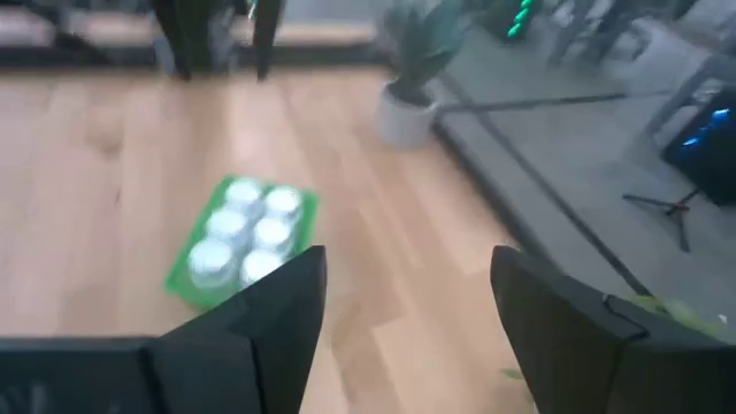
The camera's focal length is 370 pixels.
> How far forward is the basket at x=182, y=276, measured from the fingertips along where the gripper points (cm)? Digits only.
19.7
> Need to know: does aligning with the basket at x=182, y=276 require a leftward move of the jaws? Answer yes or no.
Yes
